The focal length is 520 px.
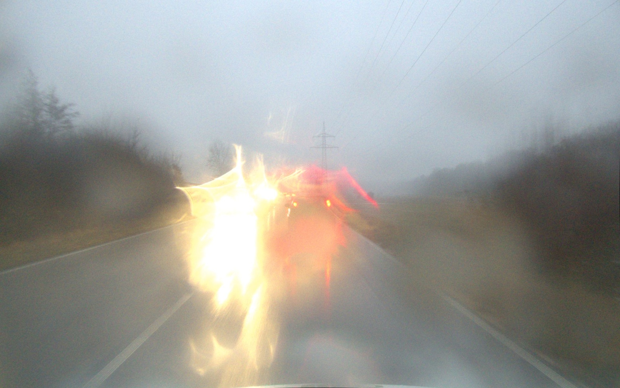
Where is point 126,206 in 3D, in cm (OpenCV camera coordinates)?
(-1091, 84, 3015)

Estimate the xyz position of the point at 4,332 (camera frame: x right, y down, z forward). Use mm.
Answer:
(-3411, 1485, 5731)

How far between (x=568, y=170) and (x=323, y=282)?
9.37 metres

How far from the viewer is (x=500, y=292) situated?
786 centimetres

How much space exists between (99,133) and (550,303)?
2937cm

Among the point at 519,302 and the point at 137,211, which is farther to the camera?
the point at 137,211

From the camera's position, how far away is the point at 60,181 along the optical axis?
77.2 feet

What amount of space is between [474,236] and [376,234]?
381cm

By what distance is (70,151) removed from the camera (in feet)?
83.6

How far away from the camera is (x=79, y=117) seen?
32512 mm

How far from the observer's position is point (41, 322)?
20.4 ft

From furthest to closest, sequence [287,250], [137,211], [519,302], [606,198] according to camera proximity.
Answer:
[137,211] > [287,250] > [606,198] > [519,302]

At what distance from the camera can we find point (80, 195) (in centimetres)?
2320

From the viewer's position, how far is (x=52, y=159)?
76.4ft

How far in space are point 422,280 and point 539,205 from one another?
147 inches

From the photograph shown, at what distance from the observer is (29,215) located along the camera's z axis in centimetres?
1957

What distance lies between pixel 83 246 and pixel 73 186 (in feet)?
35.5

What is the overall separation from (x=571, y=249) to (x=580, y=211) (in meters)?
0.71

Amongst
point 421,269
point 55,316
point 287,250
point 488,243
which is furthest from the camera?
point 287,250

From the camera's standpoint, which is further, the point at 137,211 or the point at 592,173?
the point at 137,211

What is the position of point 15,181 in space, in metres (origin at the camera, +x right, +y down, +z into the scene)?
(-10.84, -0.31, 18.90)

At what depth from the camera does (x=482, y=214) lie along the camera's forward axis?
47.5 feet

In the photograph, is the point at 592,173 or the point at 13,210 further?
the point at 13,210
